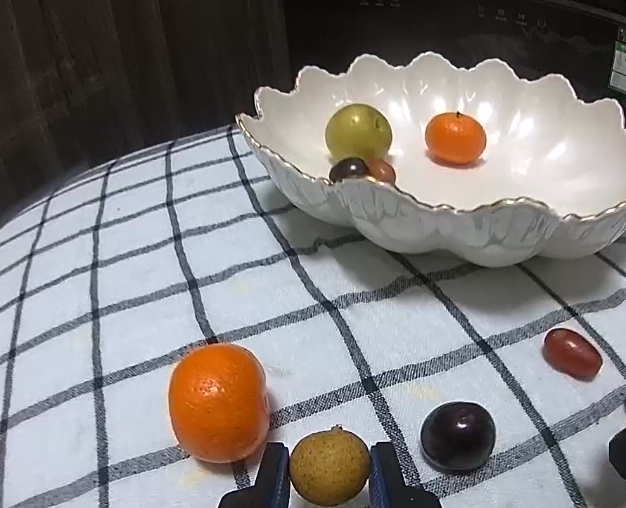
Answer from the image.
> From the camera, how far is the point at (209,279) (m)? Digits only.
0.246
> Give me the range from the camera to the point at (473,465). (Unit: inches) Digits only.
5.3
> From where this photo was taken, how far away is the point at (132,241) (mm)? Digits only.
289
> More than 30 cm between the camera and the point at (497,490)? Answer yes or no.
No.
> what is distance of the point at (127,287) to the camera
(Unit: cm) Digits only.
24.9
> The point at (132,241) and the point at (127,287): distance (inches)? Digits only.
2.0
